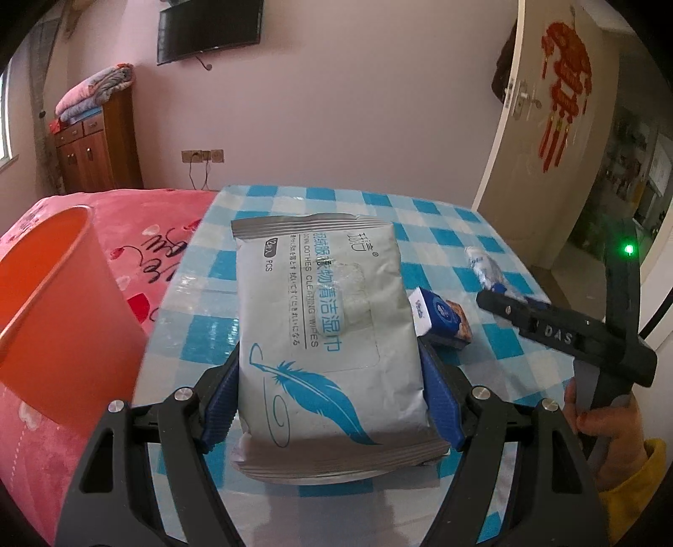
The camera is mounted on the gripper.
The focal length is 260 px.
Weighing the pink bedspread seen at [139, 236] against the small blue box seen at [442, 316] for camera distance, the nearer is the small blue box.
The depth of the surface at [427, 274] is 34 centimetres.
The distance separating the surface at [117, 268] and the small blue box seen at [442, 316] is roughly 61 centimetres.
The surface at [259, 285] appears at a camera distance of 12 centimetres.
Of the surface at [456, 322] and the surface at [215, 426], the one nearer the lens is the surface at [215, 426].
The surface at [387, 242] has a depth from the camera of 13 centimetres.
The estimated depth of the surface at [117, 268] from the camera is 42 centimetres.
